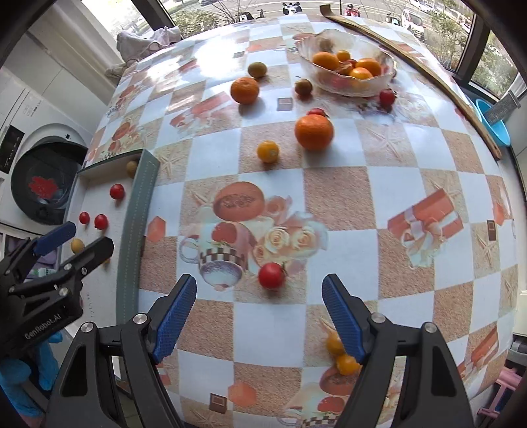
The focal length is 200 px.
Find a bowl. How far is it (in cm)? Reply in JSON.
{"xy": [346, 85], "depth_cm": 16.7}
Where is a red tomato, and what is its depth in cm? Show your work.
Location: (271, 276)
Endpoints: (258, 272), (285, 281)
Size in the image = sqrt((285 - 258)^2 + (281 - 272)^2) = 28 px
Actual size: about 2.3 cm
Distance from the camera = focal length * actual size / size in the image = 200 * 2.3 / 28 = 16.4 cm
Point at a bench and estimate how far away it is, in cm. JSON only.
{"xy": [412, 197], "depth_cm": 15.7}
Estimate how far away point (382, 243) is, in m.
0.16
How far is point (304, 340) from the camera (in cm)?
15.4
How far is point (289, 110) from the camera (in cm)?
21.0
